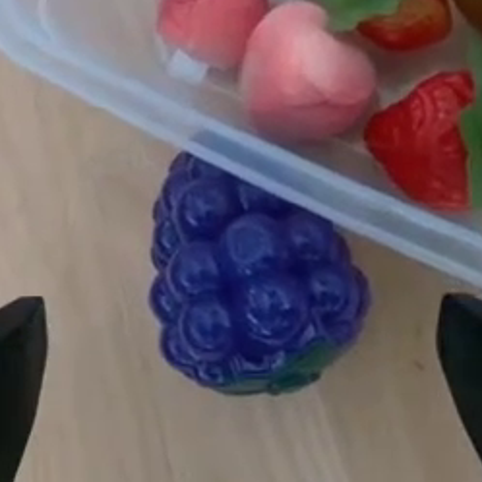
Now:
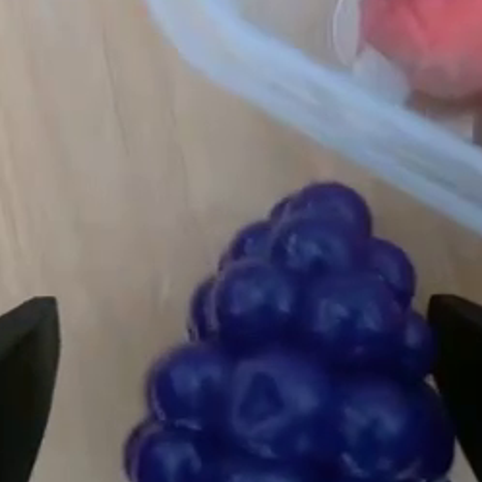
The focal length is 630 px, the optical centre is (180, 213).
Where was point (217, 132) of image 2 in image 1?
[92, 110]
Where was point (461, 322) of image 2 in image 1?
on the gripper
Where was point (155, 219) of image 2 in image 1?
[57, 172]
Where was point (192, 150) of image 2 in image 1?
[78, 124]
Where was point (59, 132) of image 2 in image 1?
out of view
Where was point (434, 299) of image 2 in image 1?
on the gripper
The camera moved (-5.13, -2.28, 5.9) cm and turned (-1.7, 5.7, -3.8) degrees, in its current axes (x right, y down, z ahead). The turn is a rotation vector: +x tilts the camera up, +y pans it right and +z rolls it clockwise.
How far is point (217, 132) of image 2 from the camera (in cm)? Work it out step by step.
Match in image 1: (92, 110)
Lens distortion: small
Corrected for the turn = (92, 110) rotated by (1.7, -5.7, 3.8) degrees = (34, 81)
Parallax in x = 34 - 217 = -183 px
Pixels from centre = 34 - 180 = -146 px
Depth = (focal length · move right - pixels from centre · move ahead) / parallax = (630 · (-5.13) - (-146) · 5.9) / (-183) = (-3231.9 - (-861.4)) / (-183) = -2370.5 / (-183) = 13.0 cm
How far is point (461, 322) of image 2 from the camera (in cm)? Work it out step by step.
Match in image 1: it moves with the camera, so can't triangulate
Estimated depth ≈ 9.4 cm
